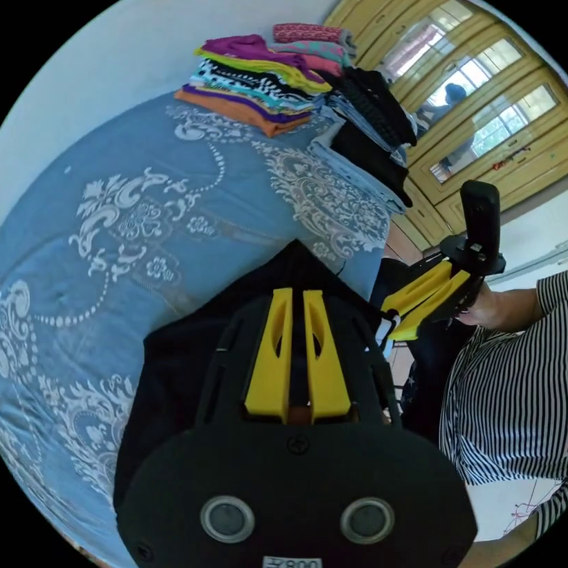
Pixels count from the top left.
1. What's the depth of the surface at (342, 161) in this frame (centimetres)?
88 centimetres
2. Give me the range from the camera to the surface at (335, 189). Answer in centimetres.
88 centimetres
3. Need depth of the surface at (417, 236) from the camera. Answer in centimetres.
256 centimetres
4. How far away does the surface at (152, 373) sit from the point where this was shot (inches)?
15 inches
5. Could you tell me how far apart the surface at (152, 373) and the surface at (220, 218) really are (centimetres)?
50 centimetres
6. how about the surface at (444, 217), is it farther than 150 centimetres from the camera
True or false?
true
